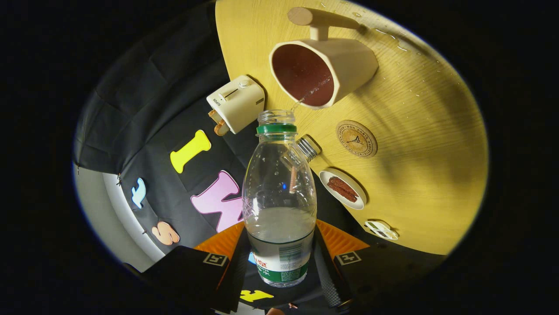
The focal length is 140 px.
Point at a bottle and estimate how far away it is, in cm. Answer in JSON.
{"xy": [278, 185], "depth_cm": 9.5}
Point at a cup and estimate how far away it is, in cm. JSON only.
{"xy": [323, 67], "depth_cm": 13.9}
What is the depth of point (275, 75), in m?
0.134
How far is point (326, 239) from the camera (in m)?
0.095
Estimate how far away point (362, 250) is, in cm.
6.5
